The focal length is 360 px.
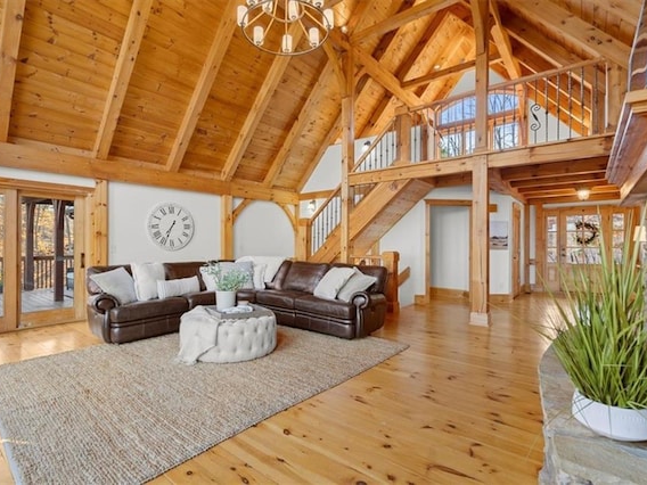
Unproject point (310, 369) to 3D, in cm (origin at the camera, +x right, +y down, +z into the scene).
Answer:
(-13, 118, 332)

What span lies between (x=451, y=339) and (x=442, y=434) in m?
2.27

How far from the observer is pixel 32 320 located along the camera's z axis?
4887mm

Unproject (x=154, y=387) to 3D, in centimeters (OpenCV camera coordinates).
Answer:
(-138, 118, 284)

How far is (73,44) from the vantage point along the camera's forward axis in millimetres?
4261

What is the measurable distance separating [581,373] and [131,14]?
544cm

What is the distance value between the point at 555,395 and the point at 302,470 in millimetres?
1303

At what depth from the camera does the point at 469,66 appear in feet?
20.7

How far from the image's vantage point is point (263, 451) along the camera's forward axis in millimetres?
2061

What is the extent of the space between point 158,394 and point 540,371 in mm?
2607

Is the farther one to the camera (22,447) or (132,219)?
(132,219)

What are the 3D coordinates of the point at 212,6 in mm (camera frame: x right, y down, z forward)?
(-1507, -3194, 4760)

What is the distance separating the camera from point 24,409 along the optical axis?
2425mm

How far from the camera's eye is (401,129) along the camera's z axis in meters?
5.95

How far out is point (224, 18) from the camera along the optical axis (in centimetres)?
486

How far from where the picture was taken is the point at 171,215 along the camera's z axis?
6.36 meters

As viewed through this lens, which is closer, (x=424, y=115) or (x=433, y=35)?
(x=424, y=115)

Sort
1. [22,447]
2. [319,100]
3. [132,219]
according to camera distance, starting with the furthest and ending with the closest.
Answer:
1. [319,100]
2. [132,219]
3. [22,447]

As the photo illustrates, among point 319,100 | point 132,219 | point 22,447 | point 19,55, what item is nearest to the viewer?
point 22,447

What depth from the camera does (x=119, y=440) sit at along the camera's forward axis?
2.09 metres

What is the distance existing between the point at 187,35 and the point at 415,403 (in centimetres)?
532

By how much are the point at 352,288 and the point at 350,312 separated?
431 mm

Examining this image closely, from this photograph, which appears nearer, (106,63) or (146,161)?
(106,63)
